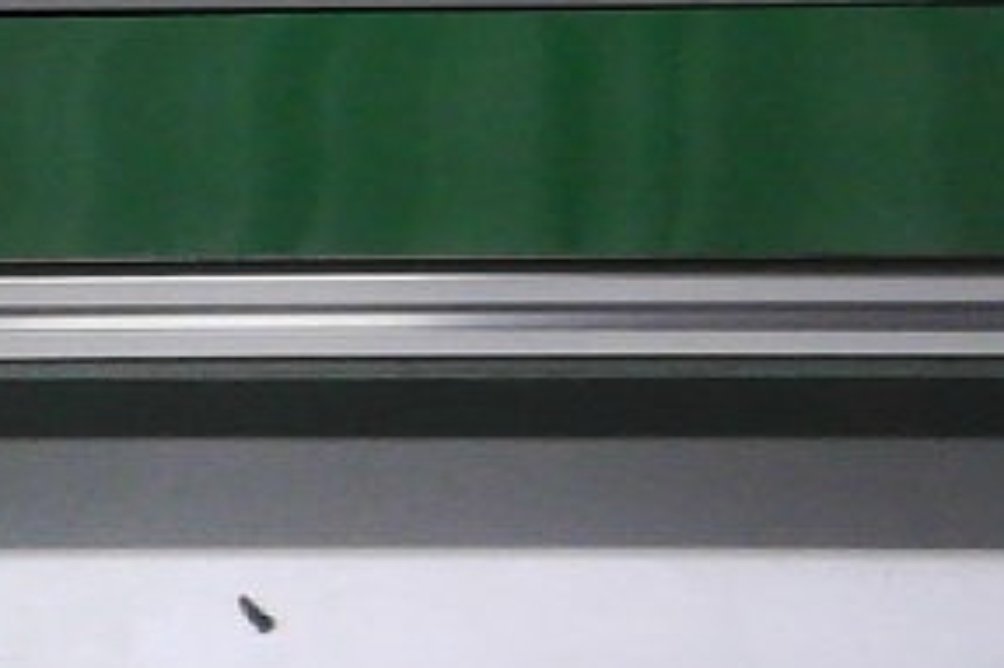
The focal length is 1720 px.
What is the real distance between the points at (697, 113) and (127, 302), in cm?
14.9
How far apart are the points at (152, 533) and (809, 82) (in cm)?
19.8
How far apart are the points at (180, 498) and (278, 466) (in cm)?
2.5
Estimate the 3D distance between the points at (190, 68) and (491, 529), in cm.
15.4
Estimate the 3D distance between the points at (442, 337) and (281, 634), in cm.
7.0
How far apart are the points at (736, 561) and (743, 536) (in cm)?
0.9
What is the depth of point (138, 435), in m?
0.425
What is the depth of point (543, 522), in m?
0.389
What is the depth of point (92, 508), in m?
0.398
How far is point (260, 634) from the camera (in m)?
0.356
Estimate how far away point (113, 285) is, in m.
0.366
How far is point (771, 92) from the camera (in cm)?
43.6
